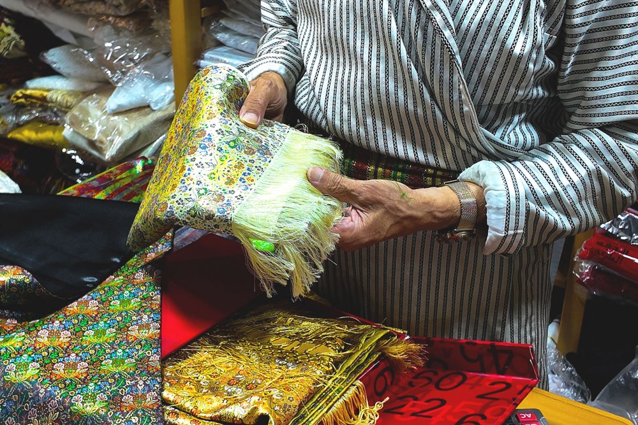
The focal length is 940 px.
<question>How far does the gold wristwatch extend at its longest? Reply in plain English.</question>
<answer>Physically, the gold wristwatch is about 7.0 cm in length.</answer>
